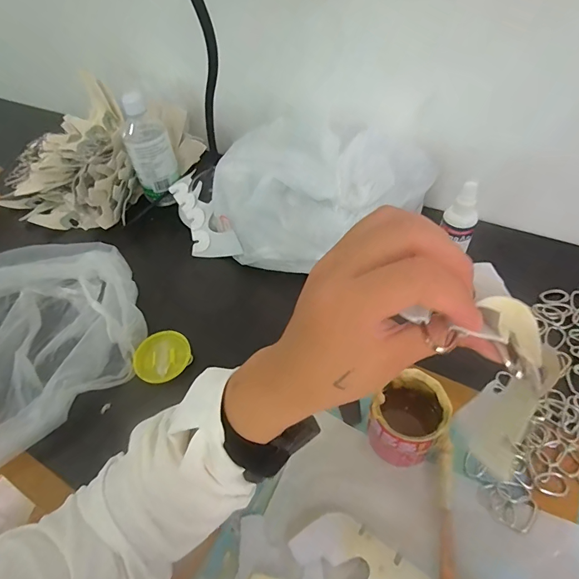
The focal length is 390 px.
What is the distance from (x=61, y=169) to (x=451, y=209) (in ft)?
2.011

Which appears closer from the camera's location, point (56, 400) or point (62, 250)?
point (56, 400)

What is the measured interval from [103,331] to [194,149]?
1.269 ft

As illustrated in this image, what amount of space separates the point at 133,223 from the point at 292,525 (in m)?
0.487

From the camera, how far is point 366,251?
0.180 m

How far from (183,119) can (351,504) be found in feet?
1.911

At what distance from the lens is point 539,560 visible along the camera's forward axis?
33.0cm

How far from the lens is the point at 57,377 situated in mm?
416

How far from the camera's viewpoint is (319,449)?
0.392 metres

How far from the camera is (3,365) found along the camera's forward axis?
1.496ft

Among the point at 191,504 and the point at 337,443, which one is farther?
the point at 337,443

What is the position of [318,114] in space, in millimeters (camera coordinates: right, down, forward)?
(44, -265, 586)

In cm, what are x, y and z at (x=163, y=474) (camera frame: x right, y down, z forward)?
(-8.4, 12.3, 26.4)

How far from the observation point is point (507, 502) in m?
0.358

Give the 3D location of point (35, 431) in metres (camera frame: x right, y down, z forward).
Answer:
(-0.262, 0.146, 0.400)

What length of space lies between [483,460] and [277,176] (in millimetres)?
404

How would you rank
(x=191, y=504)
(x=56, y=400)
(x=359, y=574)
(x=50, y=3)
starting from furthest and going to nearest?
1. (x=50, y=3)
2. (x=56, y=400)
3. (x=359, y=574)
4. (x=191, y=504)

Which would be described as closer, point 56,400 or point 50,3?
point 56,400

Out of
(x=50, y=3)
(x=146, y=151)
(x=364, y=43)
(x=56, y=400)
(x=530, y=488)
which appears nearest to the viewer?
(x=530, y=488)

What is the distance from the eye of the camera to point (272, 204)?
1.695 feet

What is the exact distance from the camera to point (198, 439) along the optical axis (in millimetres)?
248

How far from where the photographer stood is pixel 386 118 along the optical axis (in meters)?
0.568

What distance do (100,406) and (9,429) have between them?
0.086 metres
